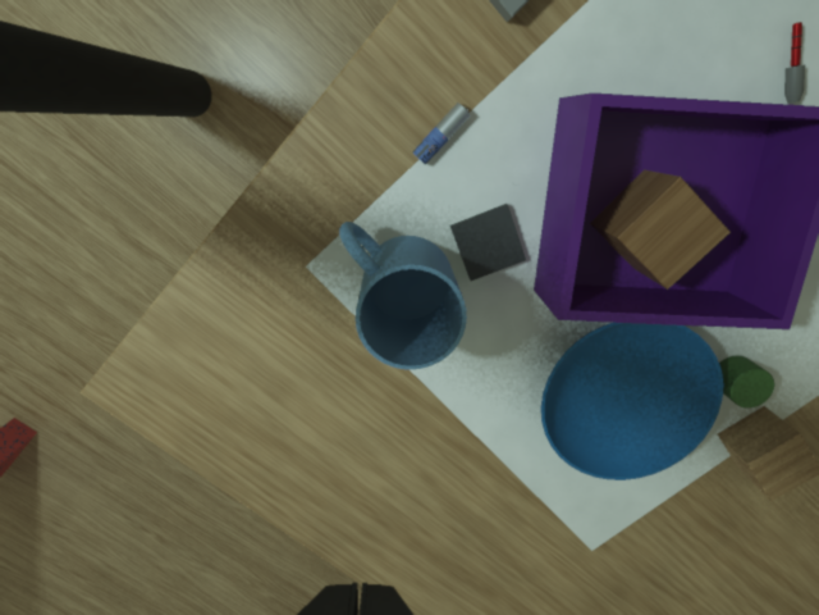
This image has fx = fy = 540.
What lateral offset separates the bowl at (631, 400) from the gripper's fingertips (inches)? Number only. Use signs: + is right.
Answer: 8.3
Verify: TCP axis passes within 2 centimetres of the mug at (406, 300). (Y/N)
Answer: N
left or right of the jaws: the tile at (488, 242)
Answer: right
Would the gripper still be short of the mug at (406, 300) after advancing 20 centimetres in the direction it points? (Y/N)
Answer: Y
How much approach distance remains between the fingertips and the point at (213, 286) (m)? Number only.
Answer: 0.356
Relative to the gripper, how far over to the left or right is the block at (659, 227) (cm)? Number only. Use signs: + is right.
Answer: 18.5
